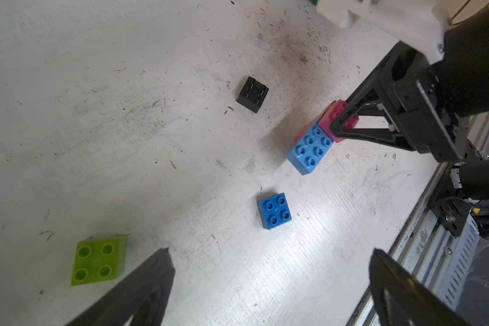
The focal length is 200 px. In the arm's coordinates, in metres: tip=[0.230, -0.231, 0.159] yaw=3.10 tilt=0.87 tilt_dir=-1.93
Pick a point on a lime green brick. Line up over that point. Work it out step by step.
Lime green brick: pixel (101, 254)
Where the gripper would land: (225, 239)
Error right in the image ≈ -0.108 m
Error up in the image ≈ -0.008 m
Image right, in the arm's axes = (cos(yaw), sin(yaw)) = (cos(3.10), sin(3.10)) = (-0.999, 0.042)
Image up, in the arm's axes = (-sin(yaw), cos(yaw)) = (-0.042, -0.999)
Move = error right · image right + error up · image up = -0.108 · (-0.999, 0.042) + (-0.008) · (-0.042, -0.999) = (0.108, 0.003) m
New position = tip + move = (0.230, -0.231) + (0.108, 0.003) = (0.338, -0.228) m
Length of the move = √(0.108² + 0.003²) = 0.108 m
Already lined up (within 0.02 m)? 0.108 ≥ 0.02, so no
